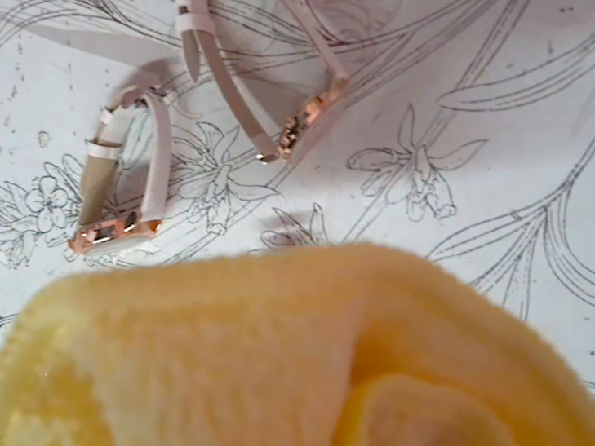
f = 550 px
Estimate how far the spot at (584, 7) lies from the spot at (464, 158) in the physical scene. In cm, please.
Estimated: 5.7 centimetres.
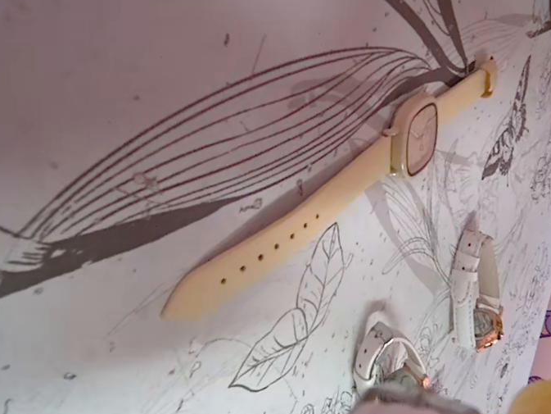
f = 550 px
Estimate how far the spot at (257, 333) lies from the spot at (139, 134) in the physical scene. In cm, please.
Estimated: 8.3 centimetres.
